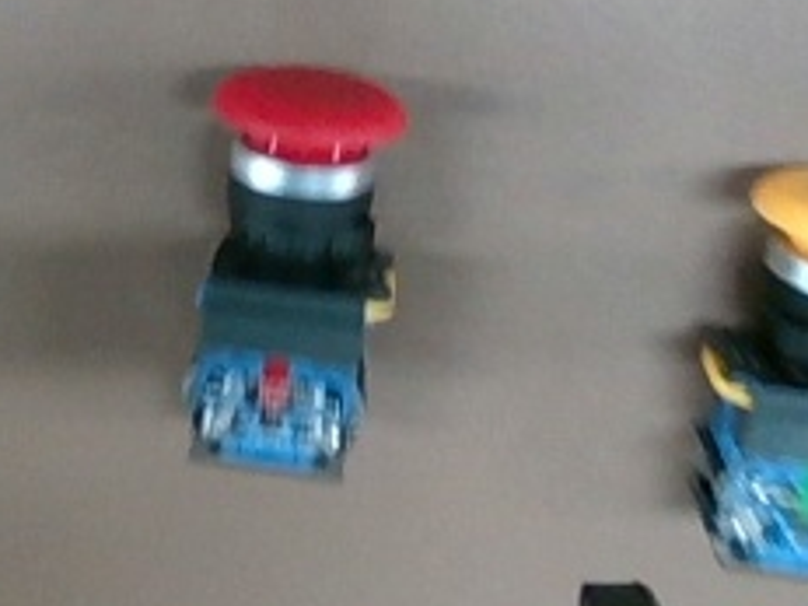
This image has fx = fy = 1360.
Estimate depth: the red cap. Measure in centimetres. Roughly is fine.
About 26 cm.
